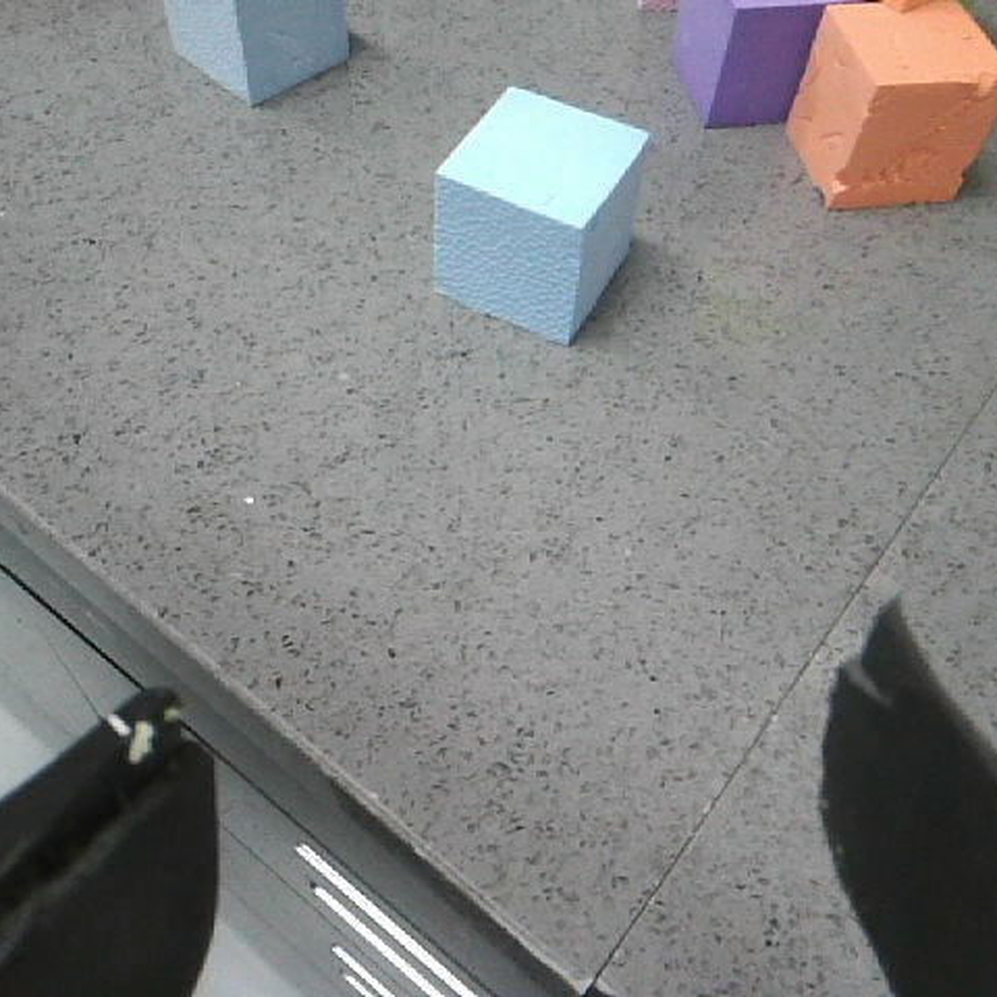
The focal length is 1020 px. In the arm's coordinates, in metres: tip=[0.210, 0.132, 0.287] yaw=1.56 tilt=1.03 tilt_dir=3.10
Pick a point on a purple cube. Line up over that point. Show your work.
Purple cube: at (738, 50)
Going straight down, the gripper lands: below the image
Error right in the image ~ 0.113 m
Error up in the image ~ 0.380 m
Image right, in the arm's axes = (cos(yaw), sin(yaw)) = (cos(1.56), sin(1.56)) = (0.011, 1.000)
Image up, in the arm's axes = (-sin(yaw), cos(yaw)) = (-1.000, 0.011)
Move = error right * image right + error up * image up = 0.113 * (0.011, 1.000) + 0.380 * (-1.000, 0.011) = (-0.379, 0.117) m
Goal = tip + move = (0.210, 0.132) + (-0.379, 0.117) = (-0.169, 0.249) m
Length of the move = sqrt((-0.379)**2 + 0.117**2) = 0.397 m
Lined up before moving (within 0.02 m)? 0.397 >= 0.02, so no
